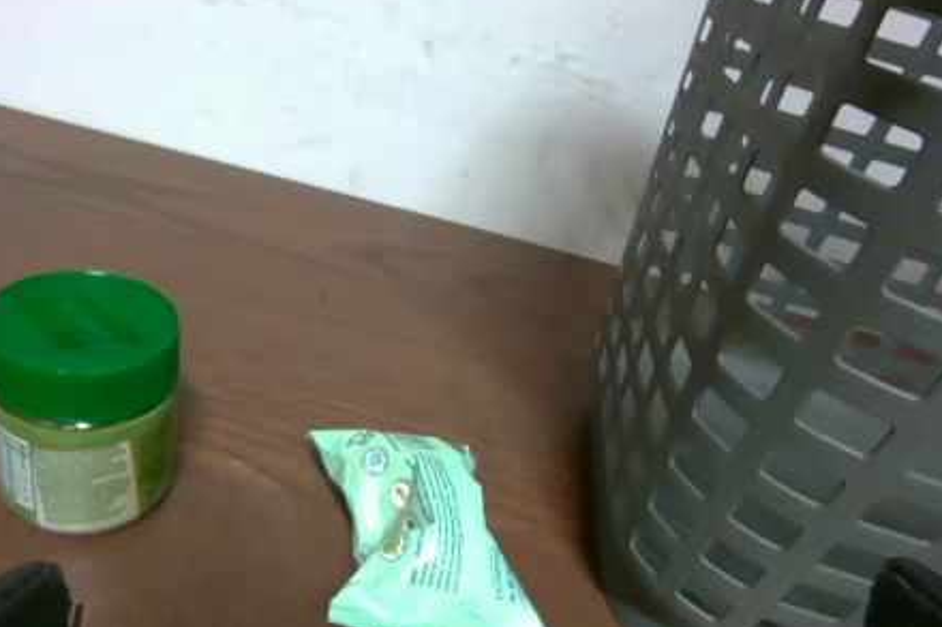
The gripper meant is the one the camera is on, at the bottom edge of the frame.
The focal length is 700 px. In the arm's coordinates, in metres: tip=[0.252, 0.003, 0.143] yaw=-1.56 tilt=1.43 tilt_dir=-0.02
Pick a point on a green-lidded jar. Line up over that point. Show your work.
Green-lidded jar: at (82, 401)
Spot straight below the gripper: below the image
Error right in the image ≈ -0.091 m
Error up in the image ≈ 0.122 m
Image right, in the arm's axes = (cos(yaw), sin(yaw)) = (cos(-1.56), sin(-1.56)) = (0.011, -1.000)
Image up, in the arm's axes = (-sin(yaw), cos(yaw)) = (1.000, 0.011)
Move = error right × image right + error up × image up = -0.091 × (0.011, -1.000) + 0.122 × (1.000, 0.011) = (0.121, 0.092) m
Target = tip + move = (0.252, 0.003) + (0.121, 0.092) = (0.373, 0.095) m
Distance to move = √(0.121² + 0.092²) = 0.152 m
Already lined up (within 0.02 m)? 0.152 ≥ 0.02, so no
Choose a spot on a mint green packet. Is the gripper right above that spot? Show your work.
Mint green packet: at (422, 548)
Spot straight below the gripper: below the image
Error right in the image ≈ 0.032 m
Error up in the image ≈ 0.107 m
Image right, in the arm's axes = (cos(yaw), sin(yaw)) = (cos(-1.56), sin(-1.56)) = (0.011, -1.000)
Image up, in the arm's axes = (-sin(yaw), cos(yaw)) = (1.000, 0.011)
Move = error right × image right + error up × image up = 0.032 × (0.011, -1.000) + 0.107 × (1.000, 0.011) = (0.107, -0.031) m
Target = tip + move = (0.252, 0.003) + (0.107, -0.031) = (0.359, -0.028) m
Distance to move = √(0.107² + (-0.031)²) = 0.111 m
Lined up (within 0.02 m)? 0.111 ≥ 0.02, so no
